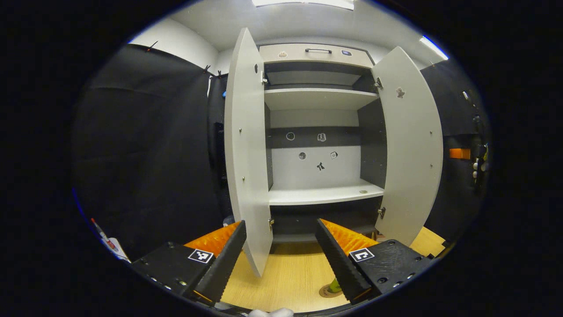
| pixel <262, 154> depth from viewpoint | 0.387 m |
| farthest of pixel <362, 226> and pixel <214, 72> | pixel <214, 72> |
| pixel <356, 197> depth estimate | 0.432 m |
